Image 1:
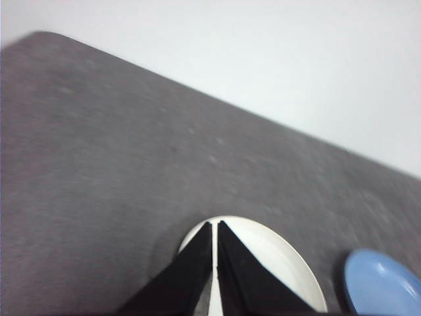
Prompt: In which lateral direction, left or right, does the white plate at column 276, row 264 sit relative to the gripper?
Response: right

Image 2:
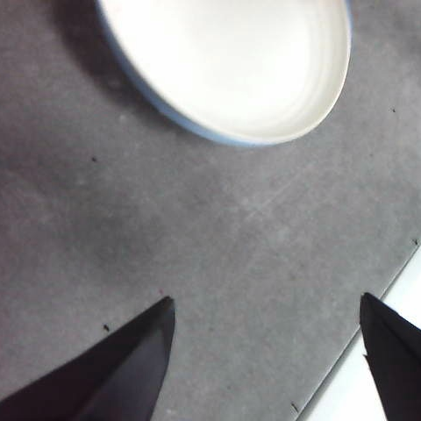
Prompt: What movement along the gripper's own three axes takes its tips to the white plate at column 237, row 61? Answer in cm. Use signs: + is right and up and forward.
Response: -2.9, 7.1, 27.3

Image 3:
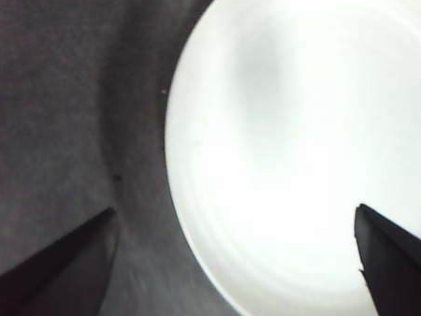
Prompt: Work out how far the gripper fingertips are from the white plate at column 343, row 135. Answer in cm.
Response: 12.6

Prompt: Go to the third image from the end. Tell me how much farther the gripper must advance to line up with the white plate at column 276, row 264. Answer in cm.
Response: 23.7

